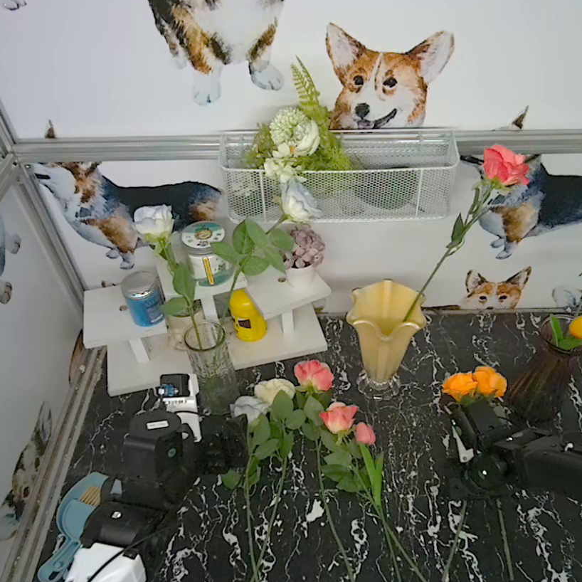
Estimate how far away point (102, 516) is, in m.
0.567
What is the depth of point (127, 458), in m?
0.582
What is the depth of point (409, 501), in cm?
94.6
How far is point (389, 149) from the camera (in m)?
0.936
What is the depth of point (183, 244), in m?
0.917
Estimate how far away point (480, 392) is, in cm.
106.6
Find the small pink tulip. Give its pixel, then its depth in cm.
(366, 435), 99.5 cm
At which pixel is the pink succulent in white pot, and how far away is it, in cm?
(299, 265), 100.7 cm
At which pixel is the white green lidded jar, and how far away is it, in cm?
(207, 268), 93.5 cm
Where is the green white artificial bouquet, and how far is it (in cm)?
(301, 142), 79.0 cm
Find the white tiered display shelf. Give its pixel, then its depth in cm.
(138, 355), 112.4 cm
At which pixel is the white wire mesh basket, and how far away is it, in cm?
(392, 173), 86.3 cm
